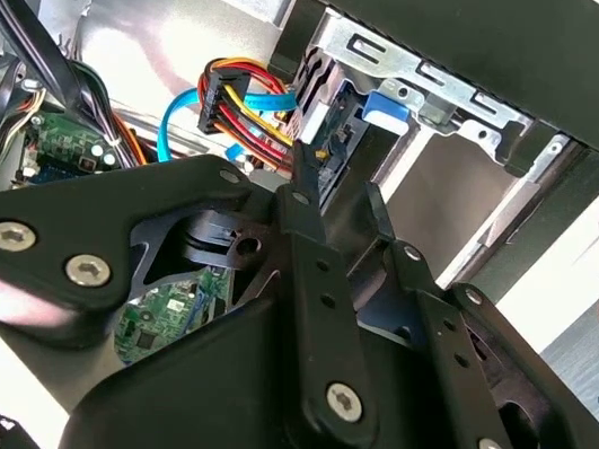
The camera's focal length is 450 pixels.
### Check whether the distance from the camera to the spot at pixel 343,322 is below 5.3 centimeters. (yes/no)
no

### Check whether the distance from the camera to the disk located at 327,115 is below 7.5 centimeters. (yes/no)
no

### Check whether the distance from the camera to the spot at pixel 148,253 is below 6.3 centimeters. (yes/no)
no

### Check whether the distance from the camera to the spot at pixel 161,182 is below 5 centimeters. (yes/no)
no

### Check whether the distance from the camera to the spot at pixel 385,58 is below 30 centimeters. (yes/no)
yes

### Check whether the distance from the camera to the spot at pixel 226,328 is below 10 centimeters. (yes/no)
yes

